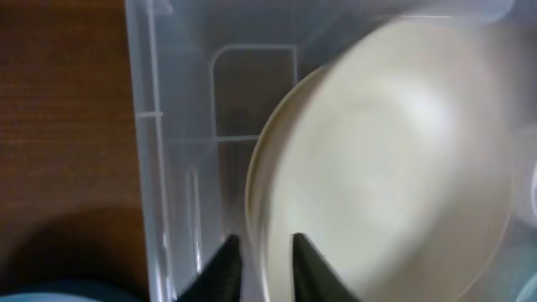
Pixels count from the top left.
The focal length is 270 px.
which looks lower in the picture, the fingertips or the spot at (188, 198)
the fingertips
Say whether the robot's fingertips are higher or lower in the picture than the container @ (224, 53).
lower
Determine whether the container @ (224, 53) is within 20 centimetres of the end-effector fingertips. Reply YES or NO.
YES
